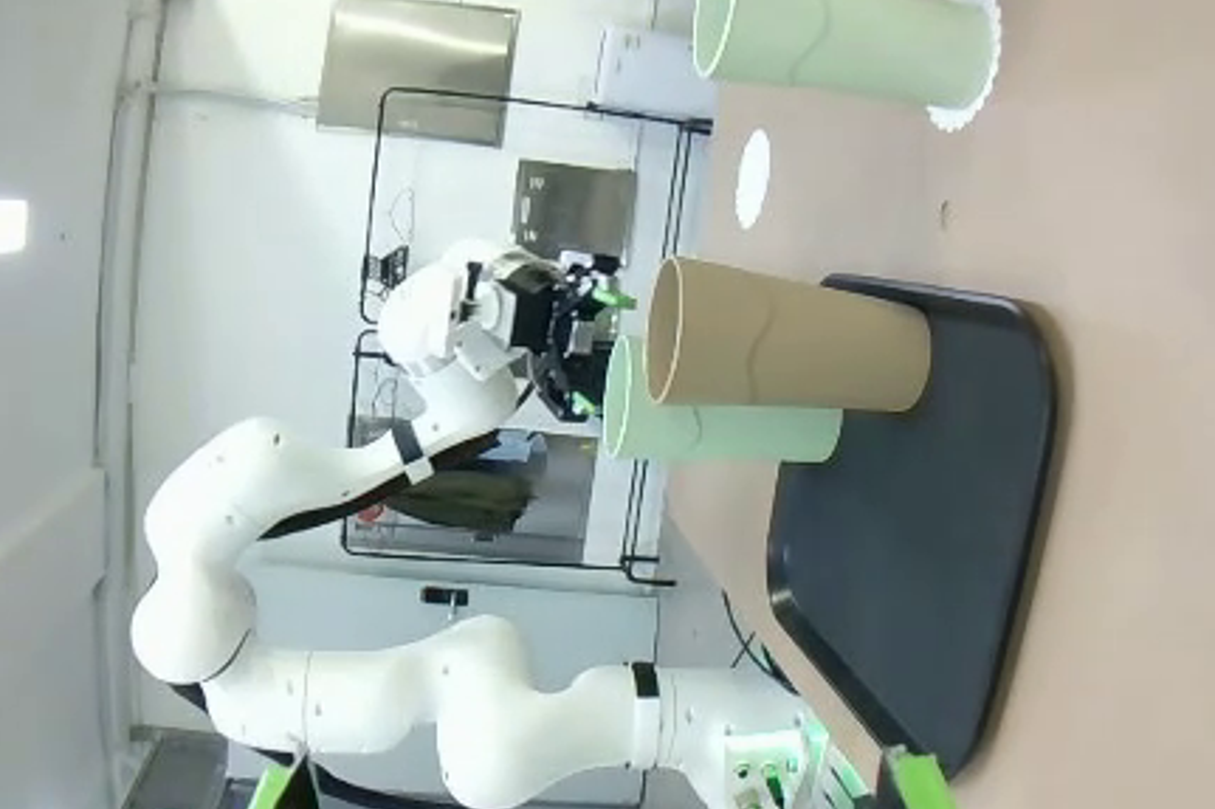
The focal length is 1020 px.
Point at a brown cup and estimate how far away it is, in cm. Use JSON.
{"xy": [737, 336], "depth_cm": 54.6}
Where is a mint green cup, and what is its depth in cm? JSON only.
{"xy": [787, 18], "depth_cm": 48.2}
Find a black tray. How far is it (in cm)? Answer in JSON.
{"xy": [900, 542], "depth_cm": 60.1}
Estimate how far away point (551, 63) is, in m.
4.02
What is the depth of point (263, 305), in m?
4.18
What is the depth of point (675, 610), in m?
4.31
